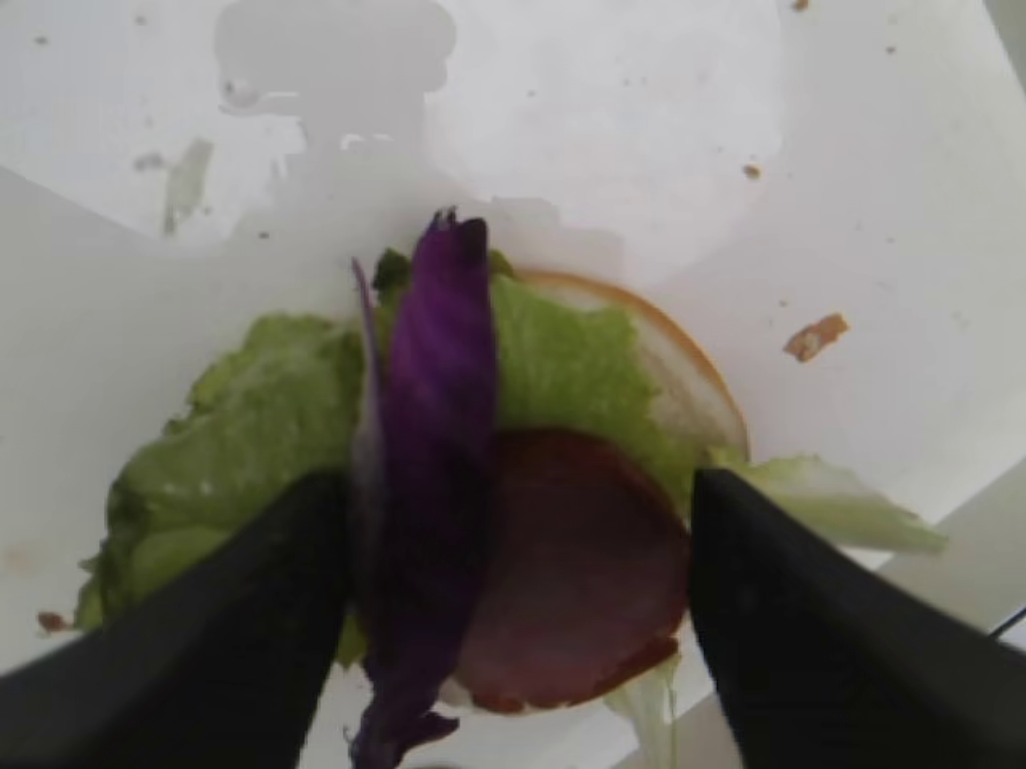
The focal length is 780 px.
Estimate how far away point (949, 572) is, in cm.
18.2
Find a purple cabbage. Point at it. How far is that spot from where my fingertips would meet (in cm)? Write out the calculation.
Where the fingertips would meet: at (520, 529), depth ~ 12.1 cm
Purple cabbage: at (428, 561), depth ~ 11.6 cm
Ahead = object depth - fingertip depth = 11.6 - 12.1 = -0.5 cm
Right of the fingertips ~ -1.4 cm
Down from the fingertips ~ 0.4 cm
Straight-line distance = sqrt(ahead**2 + right**2 + down**2) = sqrt((-0.5)**2 + (-1.4)**2 + 0.4**2) = 1.5 cm
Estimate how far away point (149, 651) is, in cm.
7.1
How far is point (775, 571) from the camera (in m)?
0.088
